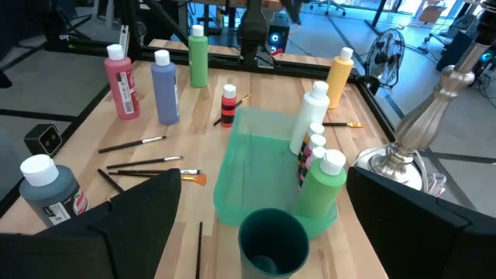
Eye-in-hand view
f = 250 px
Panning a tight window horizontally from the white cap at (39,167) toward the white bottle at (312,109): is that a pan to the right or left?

right

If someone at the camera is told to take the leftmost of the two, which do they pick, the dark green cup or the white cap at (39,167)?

the white cap

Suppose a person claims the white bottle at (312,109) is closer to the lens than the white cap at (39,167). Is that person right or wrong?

wrong

